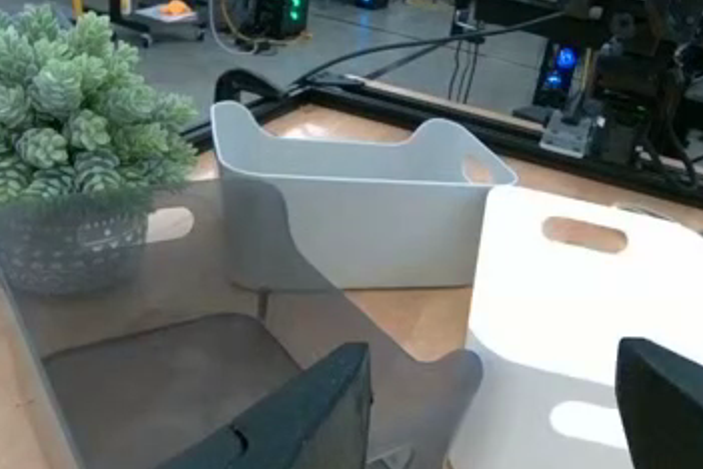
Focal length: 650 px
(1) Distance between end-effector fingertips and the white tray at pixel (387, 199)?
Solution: 29.8 cm.
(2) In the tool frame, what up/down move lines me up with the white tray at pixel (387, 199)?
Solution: 5.4 cm down.
